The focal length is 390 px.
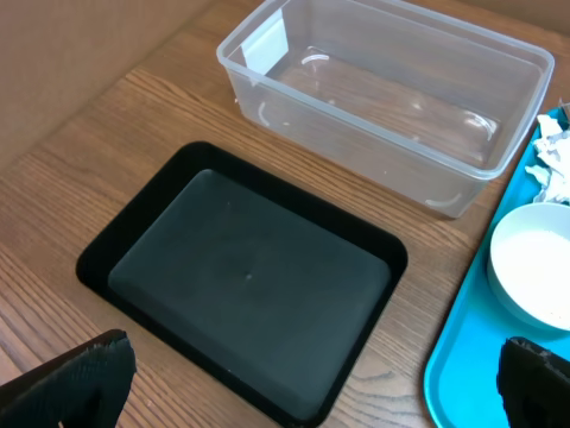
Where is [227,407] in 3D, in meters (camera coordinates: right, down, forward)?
(-0.049, 0.167, 0.336)

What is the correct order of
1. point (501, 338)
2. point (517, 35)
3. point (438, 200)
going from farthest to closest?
1. point (517, 35)
2. point (438, 200)
3. point (501, 338)

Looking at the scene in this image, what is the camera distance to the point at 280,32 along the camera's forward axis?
0.492m

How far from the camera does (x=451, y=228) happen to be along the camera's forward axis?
1.292ft

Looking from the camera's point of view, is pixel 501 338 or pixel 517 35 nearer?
pixel 501 338

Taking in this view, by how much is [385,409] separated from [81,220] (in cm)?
37.4

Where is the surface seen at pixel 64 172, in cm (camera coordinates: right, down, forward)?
(-26.5, -4.9, 48.7)

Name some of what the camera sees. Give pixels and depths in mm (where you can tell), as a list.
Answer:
- clear tub (398, 101)
- black tray (244, 279): 392 mm

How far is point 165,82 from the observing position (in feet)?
1.797

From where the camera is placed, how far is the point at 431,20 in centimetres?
41.8

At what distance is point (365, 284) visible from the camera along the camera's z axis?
374 millimetres

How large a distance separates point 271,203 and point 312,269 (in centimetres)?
9.0

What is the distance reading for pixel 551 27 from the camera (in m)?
0.529

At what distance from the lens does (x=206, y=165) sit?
1.498ft

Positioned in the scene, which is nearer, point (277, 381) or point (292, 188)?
point (277, 381)

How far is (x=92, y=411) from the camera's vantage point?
0.085 m

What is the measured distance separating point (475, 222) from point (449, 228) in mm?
30

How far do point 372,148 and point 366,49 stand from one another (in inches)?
7.66
